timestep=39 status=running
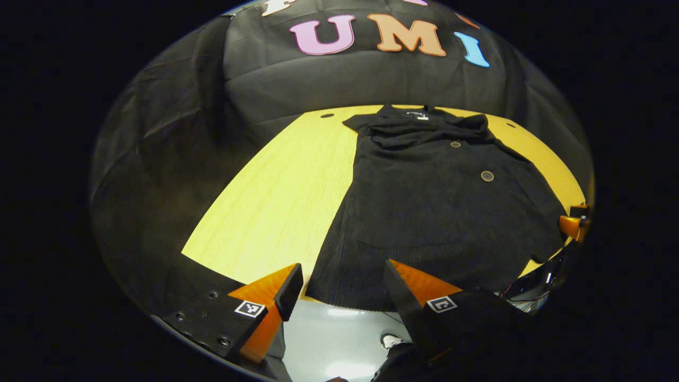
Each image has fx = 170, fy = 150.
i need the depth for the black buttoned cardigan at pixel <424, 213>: 17 cm
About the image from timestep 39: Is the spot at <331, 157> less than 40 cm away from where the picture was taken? yep
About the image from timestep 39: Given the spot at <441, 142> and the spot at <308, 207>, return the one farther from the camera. the spot at <441, 142>
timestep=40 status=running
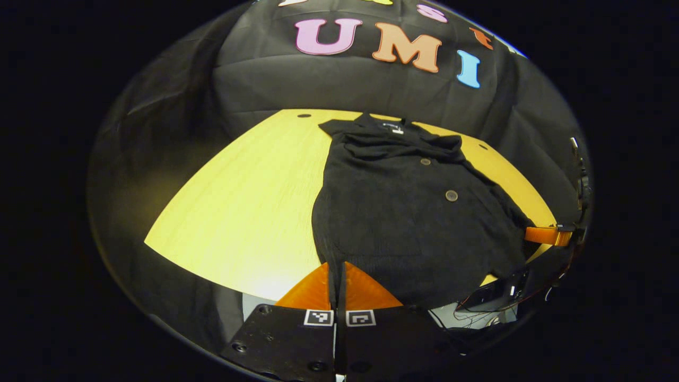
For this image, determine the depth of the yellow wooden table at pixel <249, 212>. 19 cm
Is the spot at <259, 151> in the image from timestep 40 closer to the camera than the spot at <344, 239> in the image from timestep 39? nope
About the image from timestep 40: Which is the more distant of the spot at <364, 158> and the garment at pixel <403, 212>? the spot at <364, 158>
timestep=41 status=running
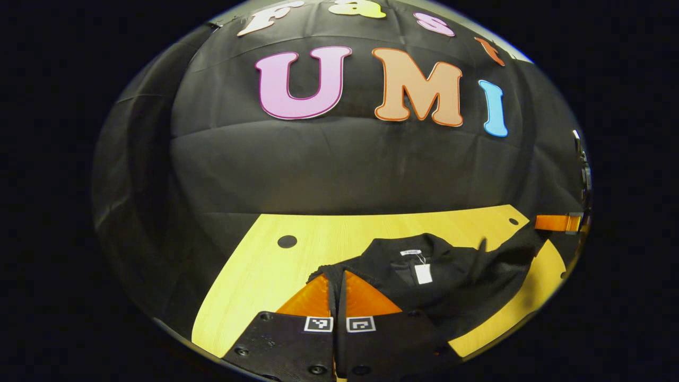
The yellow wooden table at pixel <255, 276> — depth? 30 cm
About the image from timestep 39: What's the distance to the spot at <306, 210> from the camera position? 21 cm
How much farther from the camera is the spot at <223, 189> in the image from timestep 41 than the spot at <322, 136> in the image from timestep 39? 11 cm
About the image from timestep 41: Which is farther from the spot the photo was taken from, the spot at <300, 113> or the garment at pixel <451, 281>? the spot at <300, 113>
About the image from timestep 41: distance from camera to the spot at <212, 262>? 60 cm
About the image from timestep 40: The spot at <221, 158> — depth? 29 cm
